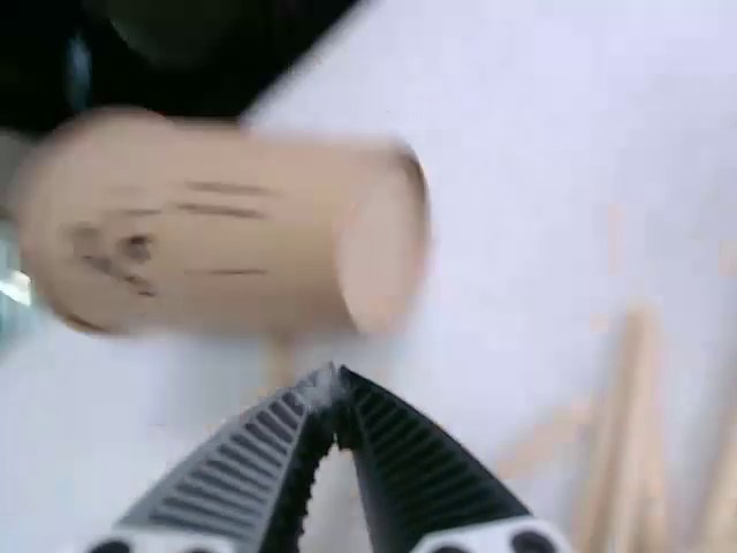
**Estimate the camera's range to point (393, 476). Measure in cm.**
9.7 centimeters

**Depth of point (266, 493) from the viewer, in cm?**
9.1 centimeters

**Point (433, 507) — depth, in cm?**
8.9 centimeters

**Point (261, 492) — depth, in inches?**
3.6 inches

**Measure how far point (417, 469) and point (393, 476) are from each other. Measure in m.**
0.005 meters

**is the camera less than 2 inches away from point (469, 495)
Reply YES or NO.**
NO

